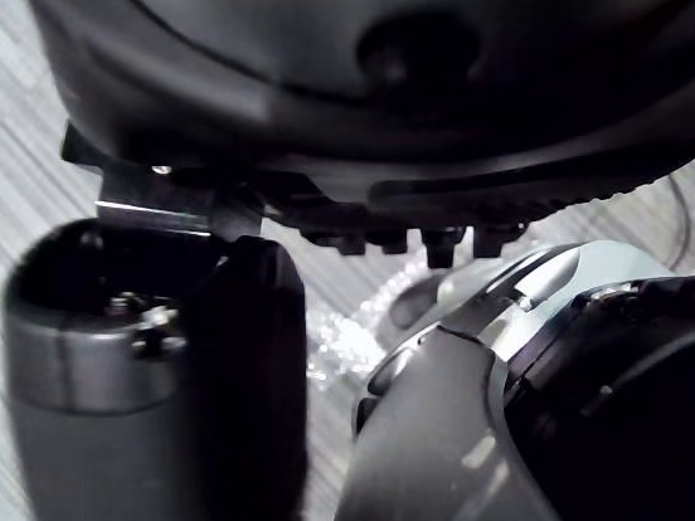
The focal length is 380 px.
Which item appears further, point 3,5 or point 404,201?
point 3,5

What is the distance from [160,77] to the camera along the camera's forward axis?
0.160 ft

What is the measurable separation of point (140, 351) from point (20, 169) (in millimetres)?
831

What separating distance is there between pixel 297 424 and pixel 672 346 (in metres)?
0.141

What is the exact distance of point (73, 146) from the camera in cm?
7.9

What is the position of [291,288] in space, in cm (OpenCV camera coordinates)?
(-1.0, 0.5, 7.2)

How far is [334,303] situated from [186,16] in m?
0.575

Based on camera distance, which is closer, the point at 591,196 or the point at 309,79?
the point at 309,79

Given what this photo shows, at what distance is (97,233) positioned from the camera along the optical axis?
61 mm

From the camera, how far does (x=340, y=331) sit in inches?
24.36

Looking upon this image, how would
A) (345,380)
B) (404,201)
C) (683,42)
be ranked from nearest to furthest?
(683,42), (404,201), (345,380)

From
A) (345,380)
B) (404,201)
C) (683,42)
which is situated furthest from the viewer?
(345,380)

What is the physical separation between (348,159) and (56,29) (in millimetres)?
41

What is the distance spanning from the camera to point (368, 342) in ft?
2.018

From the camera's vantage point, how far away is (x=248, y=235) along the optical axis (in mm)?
66

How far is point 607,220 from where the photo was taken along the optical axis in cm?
55.6

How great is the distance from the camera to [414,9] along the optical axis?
4.2 cm

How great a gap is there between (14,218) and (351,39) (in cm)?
85.8

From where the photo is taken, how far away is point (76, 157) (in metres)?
0.079

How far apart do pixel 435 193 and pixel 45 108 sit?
810 mm

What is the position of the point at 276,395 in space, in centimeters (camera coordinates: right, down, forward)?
(-1.2, 2.3, 6.3)

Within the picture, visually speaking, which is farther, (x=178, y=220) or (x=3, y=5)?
(x=3, y=5)

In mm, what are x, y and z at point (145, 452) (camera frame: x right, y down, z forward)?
(-26, 25, 50)
